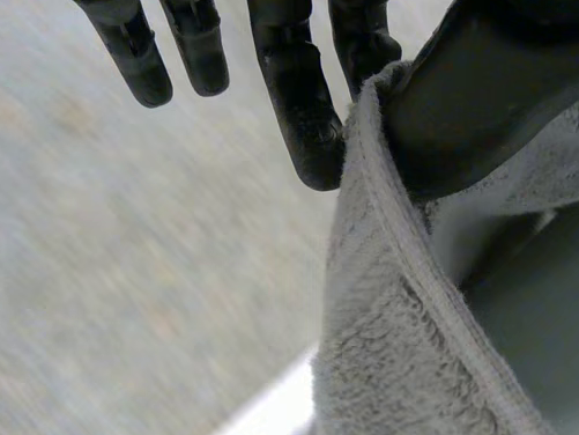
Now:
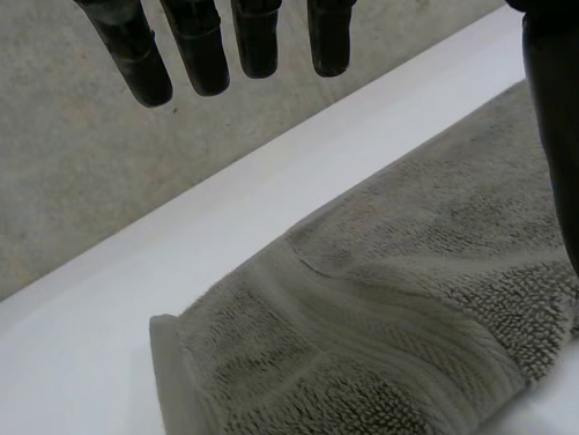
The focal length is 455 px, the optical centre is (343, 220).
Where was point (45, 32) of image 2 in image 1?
[131, 249]
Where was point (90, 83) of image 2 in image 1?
[173, 290]
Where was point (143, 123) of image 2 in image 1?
[226, 319]
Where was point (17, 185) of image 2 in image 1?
[104, 409]
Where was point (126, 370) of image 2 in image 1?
out of view
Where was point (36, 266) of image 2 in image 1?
out of view
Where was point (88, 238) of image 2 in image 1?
out of view
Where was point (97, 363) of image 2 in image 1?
out of view
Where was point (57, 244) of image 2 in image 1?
out of view
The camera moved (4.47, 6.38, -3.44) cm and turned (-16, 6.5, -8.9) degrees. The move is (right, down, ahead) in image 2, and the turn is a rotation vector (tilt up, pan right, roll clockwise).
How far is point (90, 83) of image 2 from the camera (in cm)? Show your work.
Same point in image 1: (173, 290)
Lens distortion: small
With the camera's turn undone = (173, 290) rotated by (16, -6.5, 8.9) degrees = (111, 130)
Parallax in y = 130 - 83 = 47 px
Pixels from centre = 130 - 220 = -90 px
Depth = (focal length × move down - pixels from centre × move ahead) / parallax = (455 × 6.38 - (-90) × (-3.44)) / 47 = (2902.9 - 309.6) / 47 = 2593.3 / 47 = 55.2 cm
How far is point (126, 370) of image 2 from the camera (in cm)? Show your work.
Same point in image 1: out of view, so can't triangulate
Depth ≈ 31.5 cm
